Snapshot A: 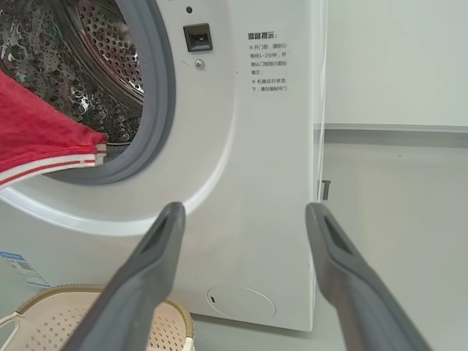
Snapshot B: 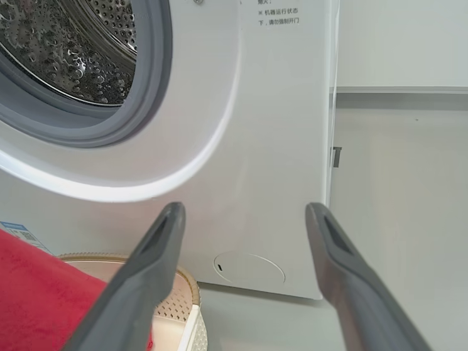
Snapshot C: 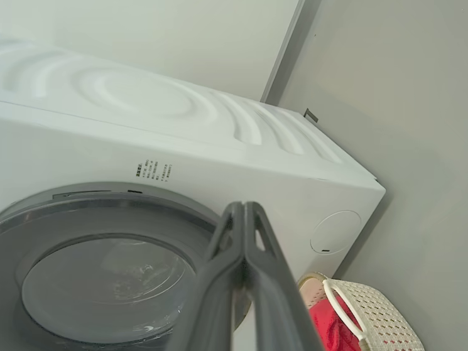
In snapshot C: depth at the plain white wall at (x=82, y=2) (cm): 81
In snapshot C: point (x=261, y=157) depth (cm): 50
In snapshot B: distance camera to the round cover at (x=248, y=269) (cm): 44
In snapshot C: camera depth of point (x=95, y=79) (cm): 60
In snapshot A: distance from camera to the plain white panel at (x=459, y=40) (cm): 69
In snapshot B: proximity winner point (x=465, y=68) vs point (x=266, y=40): point (x=266, y=40)
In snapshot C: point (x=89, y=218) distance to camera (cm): 41
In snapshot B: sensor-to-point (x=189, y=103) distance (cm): 31
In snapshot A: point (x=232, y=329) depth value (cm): 52
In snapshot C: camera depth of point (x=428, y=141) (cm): 56
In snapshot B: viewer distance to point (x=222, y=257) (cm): 44
